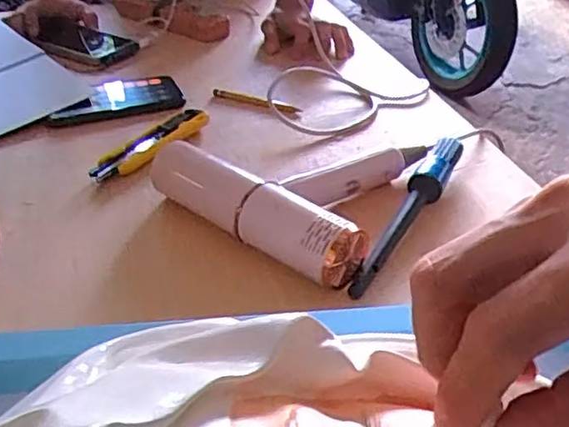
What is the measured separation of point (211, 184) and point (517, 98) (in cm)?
215.5

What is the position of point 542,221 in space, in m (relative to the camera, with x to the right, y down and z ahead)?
(0.077, 0.002, 0.193)

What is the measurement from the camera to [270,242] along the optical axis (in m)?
0.453

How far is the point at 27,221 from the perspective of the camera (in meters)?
0.519

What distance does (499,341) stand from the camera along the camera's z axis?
0.591 ft

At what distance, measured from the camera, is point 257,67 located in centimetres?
79.2

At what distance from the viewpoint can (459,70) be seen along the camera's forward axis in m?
2.321

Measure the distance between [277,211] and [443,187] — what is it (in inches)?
7.03

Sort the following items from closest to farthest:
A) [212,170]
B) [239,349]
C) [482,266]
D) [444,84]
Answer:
[482,266] < [239,349] < [212,170] < [444,84]

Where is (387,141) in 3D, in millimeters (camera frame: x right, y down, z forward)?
(104, -73, 645)

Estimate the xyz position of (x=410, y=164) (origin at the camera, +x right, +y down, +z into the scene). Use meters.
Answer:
(0.114, -0.044, 0.578)

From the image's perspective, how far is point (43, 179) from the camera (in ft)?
1.871

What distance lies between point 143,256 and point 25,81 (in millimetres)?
351

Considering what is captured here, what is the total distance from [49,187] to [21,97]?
21.3 cm

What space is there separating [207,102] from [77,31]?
272 mm

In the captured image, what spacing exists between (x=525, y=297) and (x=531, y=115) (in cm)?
233.3

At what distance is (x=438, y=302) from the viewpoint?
0.197m

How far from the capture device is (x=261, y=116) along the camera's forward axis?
0.676m

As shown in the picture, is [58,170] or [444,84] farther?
[444,84]

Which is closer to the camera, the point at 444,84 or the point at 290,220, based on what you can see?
the point at 290,220

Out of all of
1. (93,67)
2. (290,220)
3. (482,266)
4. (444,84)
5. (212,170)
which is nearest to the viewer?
(482,266)

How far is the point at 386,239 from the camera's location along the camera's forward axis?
488mm

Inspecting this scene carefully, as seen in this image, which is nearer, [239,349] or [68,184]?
[239,349]
